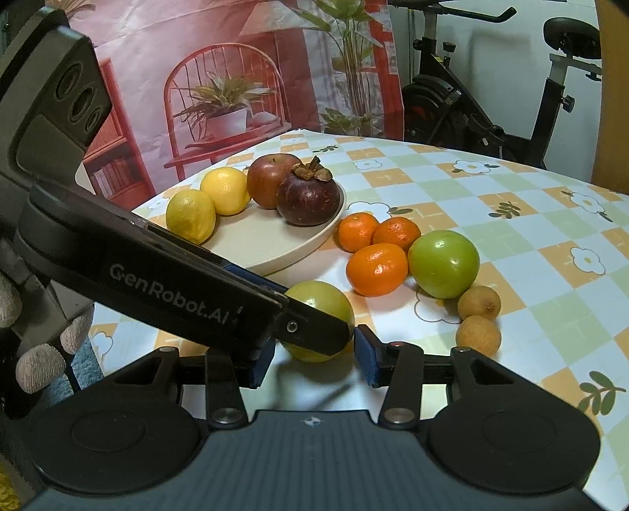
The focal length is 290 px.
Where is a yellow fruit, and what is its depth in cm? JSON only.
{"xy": [223, 185], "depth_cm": 30.5}
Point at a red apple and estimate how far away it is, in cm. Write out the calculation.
Pixel: (269, 169)
Edge pixels: (254, 201), (281, 153)
Apparent span = √((281 - 254)² + (201 - 153)²) = 55 px
True span ≈ 6.1 cm
Distance = focal length · true span / apparent span = 290 · 6.1 / 55 = 32.2 cm
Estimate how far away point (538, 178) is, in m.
0.311
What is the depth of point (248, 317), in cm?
8.5
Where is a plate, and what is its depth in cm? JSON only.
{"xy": [254, 238], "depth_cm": 28.5}
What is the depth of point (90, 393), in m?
0.052
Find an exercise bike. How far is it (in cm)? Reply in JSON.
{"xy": [442, 112], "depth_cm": 97.4}
